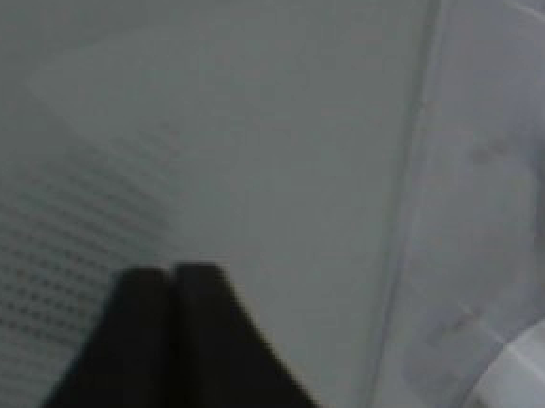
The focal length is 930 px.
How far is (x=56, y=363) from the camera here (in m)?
0.129

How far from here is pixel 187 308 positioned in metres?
0.105

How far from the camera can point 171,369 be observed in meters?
0.103

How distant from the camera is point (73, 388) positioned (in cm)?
8.9

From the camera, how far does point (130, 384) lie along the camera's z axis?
0.090 metres

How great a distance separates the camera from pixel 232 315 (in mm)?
104

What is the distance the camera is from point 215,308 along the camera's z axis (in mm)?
105
